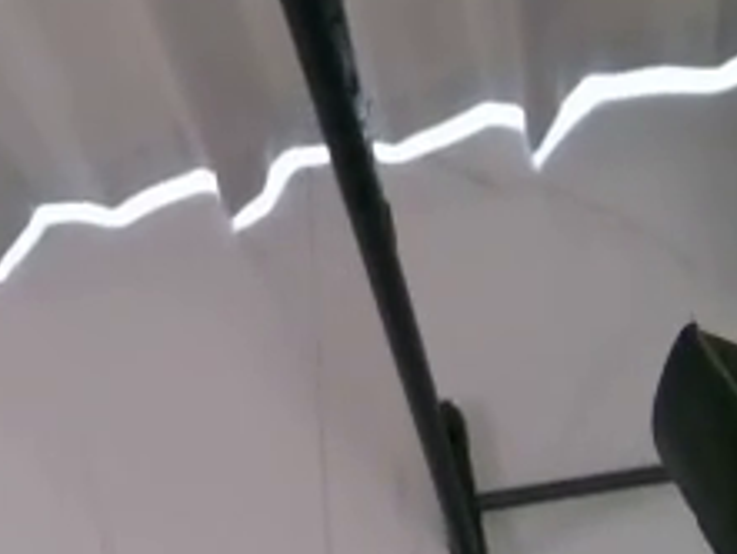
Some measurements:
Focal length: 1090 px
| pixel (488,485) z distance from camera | 120 centimeters. |
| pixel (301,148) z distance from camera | 155 centimeters. |
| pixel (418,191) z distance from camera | 150 centimeters. |
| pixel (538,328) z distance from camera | 132 centimeters. |
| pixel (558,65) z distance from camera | 148 centimeters. |
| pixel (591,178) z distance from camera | 145 centimeters. |
